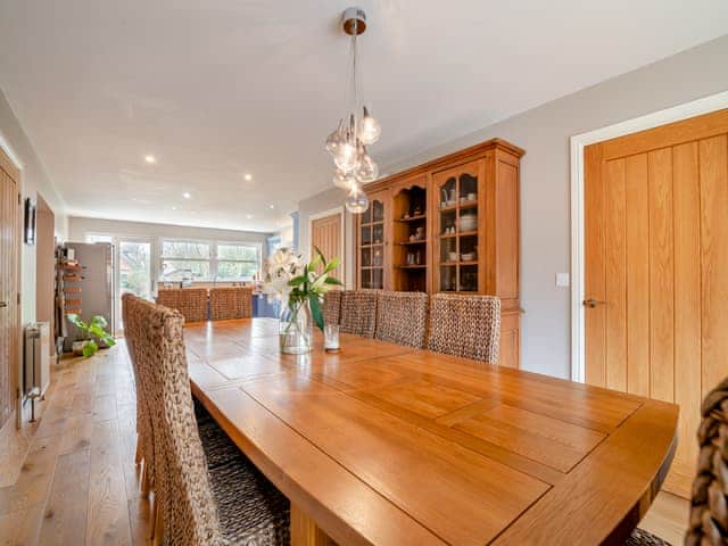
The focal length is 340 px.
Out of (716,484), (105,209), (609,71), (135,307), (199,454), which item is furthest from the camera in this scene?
(105,209)

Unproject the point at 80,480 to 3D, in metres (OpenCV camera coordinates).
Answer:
(-1.56, 1.14, 1.87)

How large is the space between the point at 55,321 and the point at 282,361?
17.5ft

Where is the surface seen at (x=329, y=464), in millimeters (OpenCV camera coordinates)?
(-68, 375, 664)

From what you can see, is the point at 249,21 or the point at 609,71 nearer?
the point at 249,21

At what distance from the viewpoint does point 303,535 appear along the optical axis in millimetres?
676

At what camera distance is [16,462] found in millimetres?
2033

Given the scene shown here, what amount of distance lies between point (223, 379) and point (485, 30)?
2.08 m

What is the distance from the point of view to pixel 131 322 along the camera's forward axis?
1119 millimetres

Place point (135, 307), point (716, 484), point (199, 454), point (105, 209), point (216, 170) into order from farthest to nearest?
point (105, 209), point (216, 170), point (135, 307), point (199, 454), point (716, 484)

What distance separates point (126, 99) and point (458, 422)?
2.99 meters

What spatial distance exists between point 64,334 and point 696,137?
7.07m

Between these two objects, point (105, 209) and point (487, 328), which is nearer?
point (487, 328)

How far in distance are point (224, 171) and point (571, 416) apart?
4.21m

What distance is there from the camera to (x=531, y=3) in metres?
1.60

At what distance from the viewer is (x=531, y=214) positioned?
102 inches

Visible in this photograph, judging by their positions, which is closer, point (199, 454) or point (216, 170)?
point (199, 454)

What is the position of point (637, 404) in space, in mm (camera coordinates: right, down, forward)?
(777, 373, 965)

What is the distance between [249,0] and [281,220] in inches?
236

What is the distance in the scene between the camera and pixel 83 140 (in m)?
3.16

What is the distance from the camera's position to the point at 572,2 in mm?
1593

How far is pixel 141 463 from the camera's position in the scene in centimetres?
196

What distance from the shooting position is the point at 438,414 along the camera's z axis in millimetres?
899
